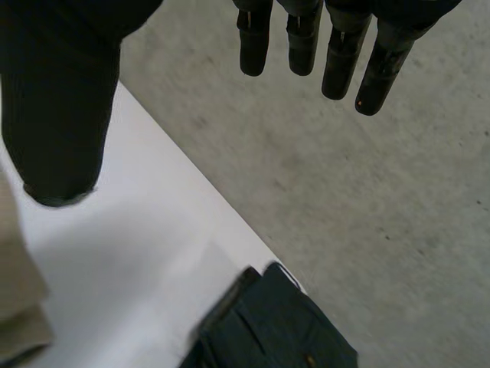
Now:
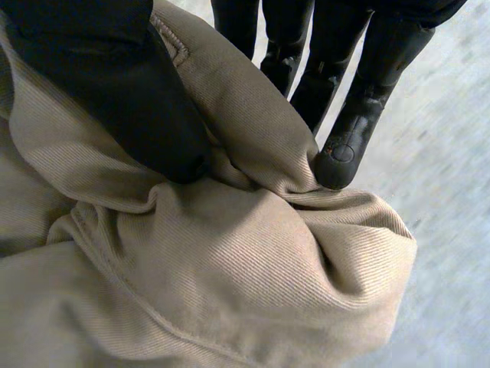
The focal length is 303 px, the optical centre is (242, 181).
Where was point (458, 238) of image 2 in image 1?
out of view
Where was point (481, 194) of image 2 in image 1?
out of view
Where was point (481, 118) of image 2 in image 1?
out of view
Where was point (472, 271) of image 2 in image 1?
out of view
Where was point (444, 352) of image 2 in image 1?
out of view
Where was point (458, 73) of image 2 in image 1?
out of view
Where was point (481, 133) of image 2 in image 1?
out of view
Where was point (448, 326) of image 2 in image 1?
out of view
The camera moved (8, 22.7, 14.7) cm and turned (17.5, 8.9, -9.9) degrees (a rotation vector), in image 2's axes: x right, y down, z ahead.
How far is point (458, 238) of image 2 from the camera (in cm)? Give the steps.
In image 1: out of view, so can't triangulate
Depth by eye ≈ 43.8 cm
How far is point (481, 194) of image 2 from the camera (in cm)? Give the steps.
In image 1: out of view, so can't triangulate
Depth by eye ≈ 44.2 cm
